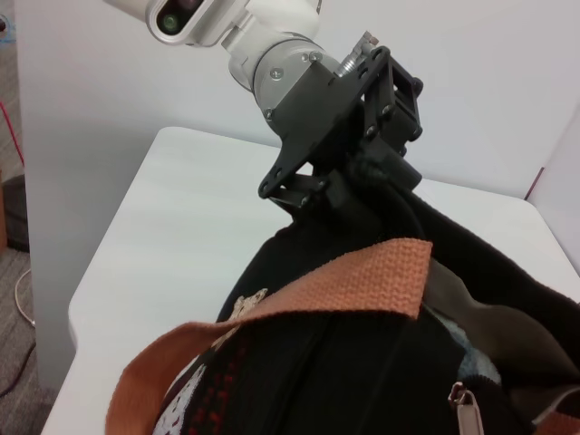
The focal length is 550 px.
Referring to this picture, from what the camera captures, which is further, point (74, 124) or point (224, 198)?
point (74, 124)

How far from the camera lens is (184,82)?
2.526 ft

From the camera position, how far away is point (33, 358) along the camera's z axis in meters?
1.260

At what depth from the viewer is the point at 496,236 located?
29.85 inches

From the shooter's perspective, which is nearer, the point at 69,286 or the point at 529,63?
the point at 529,63

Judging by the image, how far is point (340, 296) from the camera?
0.170m

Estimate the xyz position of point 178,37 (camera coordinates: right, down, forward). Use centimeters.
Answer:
(-6.7, -10.4, 31.6)

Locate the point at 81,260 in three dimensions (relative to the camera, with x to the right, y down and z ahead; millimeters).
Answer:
(-375, 73, 964)

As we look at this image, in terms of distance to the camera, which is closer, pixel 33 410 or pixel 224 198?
pixel 224 198

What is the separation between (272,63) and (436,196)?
0.554 meters

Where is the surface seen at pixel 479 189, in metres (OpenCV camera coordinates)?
(0.290, -0.046, 0.870)

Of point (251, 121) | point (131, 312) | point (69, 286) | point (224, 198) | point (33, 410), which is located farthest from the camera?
point (33, 410)

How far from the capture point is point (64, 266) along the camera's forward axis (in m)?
0.975

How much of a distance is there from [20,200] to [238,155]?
3.438 feet

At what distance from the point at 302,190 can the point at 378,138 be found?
0.156 ft

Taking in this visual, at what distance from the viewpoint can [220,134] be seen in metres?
0.815

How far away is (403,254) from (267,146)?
66.9cm

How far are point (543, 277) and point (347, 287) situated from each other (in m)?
0.612

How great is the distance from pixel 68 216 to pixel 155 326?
49.7 cm

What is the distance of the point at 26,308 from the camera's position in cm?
136.4

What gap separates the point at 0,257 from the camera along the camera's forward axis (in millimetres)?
1485

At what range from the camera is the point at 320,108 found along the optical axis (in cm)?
25.6

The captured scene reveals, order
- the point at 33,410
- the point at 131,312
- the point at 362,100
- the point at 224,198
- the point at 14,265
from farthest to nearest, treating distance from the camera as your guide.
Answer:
1. the point at 14,265
2. the point at 33,410
3. the point at 224,198
4. the point at 131,312
5. the point at 362,100
